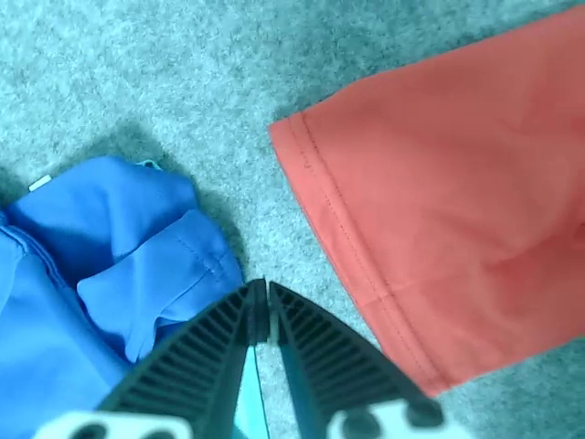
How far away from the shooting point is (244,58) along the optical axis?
18.6cm

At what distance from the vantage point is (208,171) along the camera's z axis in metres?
0.20

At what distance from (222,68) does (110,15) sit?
5.2 cm

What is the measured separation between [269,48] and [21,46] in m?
0.11

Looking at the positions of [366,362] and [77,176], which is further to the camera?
[77,176]

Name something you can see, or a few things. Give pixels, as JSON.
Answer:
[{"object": "blue shirt", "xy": [101, 265]}]

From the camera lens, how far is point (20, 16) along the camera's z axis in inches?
7.13

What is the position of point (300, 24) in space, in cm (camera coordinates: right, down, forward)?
(0.6, -8.4, 18.4)

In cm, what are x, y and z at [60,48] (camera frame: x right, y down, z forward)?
(-9.9, -7.4, 18.4)

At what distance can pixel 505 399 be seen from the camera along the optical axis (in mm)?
230

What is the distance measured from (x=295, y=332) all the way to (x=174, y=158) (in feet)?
0.41

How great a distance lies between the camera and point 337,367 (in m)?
0.09

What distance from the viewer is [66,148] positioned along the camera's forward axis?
199 millimetres

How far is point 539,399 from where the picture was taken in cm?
23.1

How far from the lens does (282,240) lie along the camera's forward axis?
21.3 cm

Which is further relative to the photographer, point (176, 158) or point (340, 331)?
point (176, 158)

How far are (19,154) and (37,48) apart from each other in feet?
0.16
